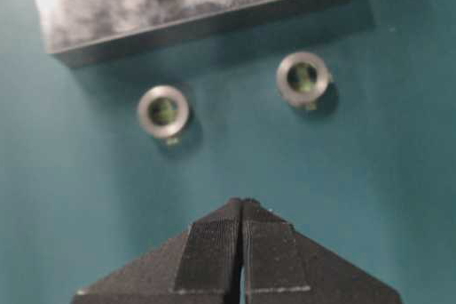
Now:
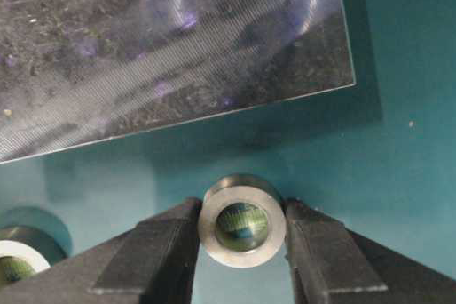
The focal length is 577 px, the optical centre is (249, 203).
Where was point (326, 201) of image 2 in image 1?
[351, 74]
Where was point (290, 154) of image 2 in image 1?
[329, 46]
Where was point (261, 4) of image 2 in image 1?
out of view
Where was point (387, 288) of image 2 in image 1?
on the gripper
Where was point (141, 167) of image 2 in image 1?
[243, 56]
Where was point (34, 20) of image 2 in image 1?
out of view
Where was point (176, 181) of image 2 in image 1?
[263, 64]
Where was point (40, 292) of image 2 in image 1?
on the gripper
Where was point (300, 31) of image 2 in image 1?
out of view
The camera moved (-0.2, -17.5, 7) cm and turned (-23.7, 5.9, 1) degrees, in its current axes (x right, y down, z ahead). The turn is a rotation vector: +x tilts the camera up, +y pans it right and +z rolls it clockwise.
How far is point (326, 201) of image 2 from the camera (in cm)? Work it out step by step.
In image 1: (351, 74)
Lens distortion: small
Without the rotation = (351, 74) rotated by (23.7, -5.9, -1) degrees = (299, -218)
Shift in y = -218 - 201 = -419 px
Pixels from centre = -218 - 203 = -421 px
Depth = (focal length * move down - pixels from centre * move ahead) / shift = (577 * (-17.5) - (-421) * 7) / (-419) = (-10097.5 - (-2947)) / (-419) = -7150.5 / (-419) = 17.1 cm
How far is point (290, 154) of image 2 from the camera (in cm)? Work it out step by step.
In image 1: (329, 46)
Lens distortion: small
Without the rotation = (329, 46) rotated by (23.7, -5.9, -1) degrees = (274, -261)
Shift in y = -261 - 154 = -415 px
Pixels from centre = -261 - 203 = -464 px
Depth = (focal length * move down - pixels from centre * move ahead) / shift = (577 * (-17.5) - (-464) * 7) / (-415) = (-10097.5 - (-3248)) / (-415) = -6849.5 / (-415) = 16.5 cm
